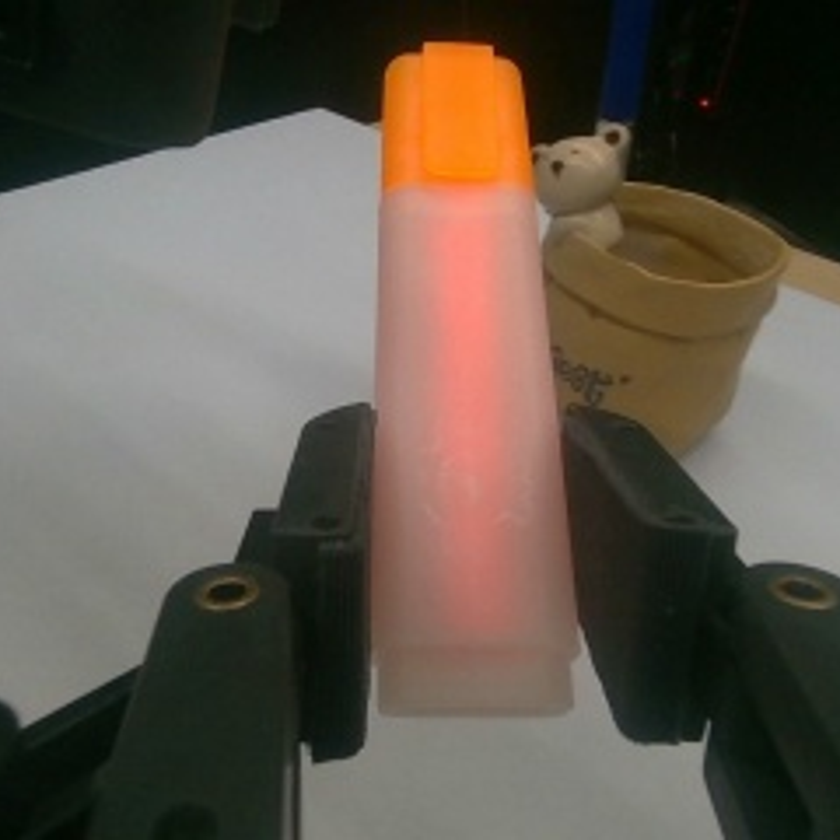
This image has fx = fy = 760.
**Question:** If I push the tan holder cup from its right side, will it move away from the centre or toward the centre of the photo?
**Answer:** toward the centre

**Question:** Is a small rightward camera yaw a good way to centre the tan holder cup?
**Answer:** yes

